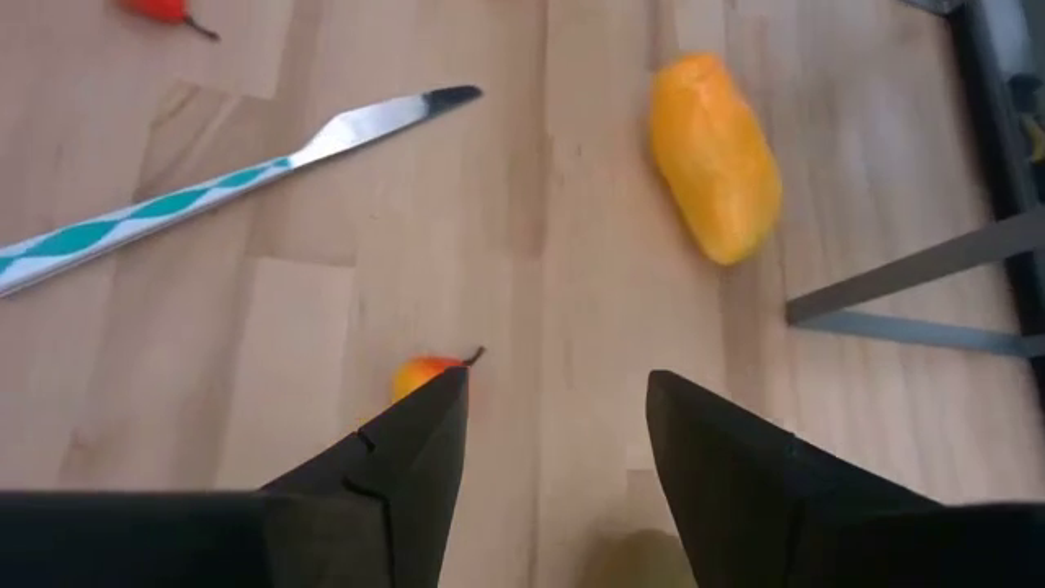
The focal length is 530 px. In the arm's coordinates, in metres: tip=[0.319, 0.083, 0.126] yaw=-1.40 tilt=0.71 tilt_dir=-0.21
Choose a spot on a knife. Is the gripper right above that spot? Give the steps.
Knife: at (38, 258)
Going straight down, the gripper lands at: (444, 426)
Offset right in the image: about -0.158 m
Offset up in the image: about 0.058 m
Image right, in the arm's axes = (cos(yaw), sin(yaw)) = (cos(-1.40), sin(-1.40)) = (0.170, -0.985)
Image up, in the arm's axes = (-sin(yaw), cos(yaw)) = (0.985, 0.170)
Move = offset right * image right + offset up * image up = -0.158 * (0.170, -0.985) + 0.058 * (0.985, 0.170) = (0.030, 0.165) m
Goal = tip + move = (0.319, 0.083) + (0.030, 0.165) = (0.349, 0.248) m
Distance to move = sqrt(0.030^2 + 0.165^2) = 0.168 m
Lined up (within 0.02 m)? 0.168 >= 0.02, so no
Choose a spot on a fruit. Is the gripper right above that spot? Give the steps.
Fruit: at (712, 154)
Going straight down, the gripper lands at: (444, 426)
Offset right in the image: about 0.128 m
Offset up in the image: about 0.138 m
Image right, in the arm's axes = (cos(yaw), sin(yaw)) = (cos(-1.40), sin(-1.40)) = (0.170, -0.985)
Image up, in the arm's axes = (-sin(yaw), cos(yaw)) = (0.985, 0.170)
Move = offset right * image right + offset up * image up = 0.128 * (0.170, -0.985) + 0.138 * (0.985, 0.170) = (0.158, -0.103) m
Goal = tip + move = (0.319, 0.083) + (0.158, -0.103) = (0.477, -0.020) m
Distance to move = sqrt(0.158^2 + (-0.103)^2) = 0.189 m
Lined up (within 0.02 m)? 0.189 >= 0.02, so no
